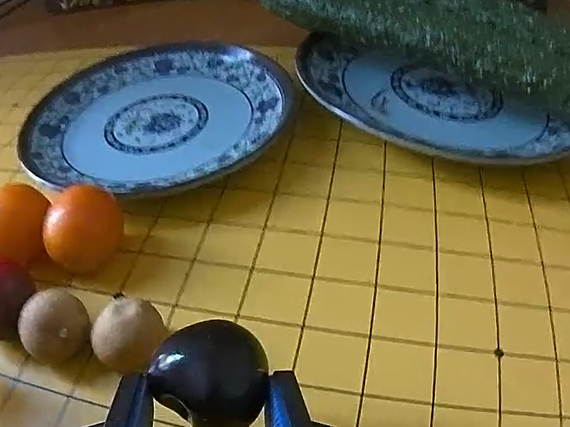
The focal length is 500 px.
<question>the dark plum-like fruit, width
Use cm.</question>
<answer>2.8cm.</answer>
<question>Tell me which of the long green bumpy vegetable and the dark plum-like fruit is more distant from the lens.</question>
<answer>The long green bumpy vegetable.</answer>
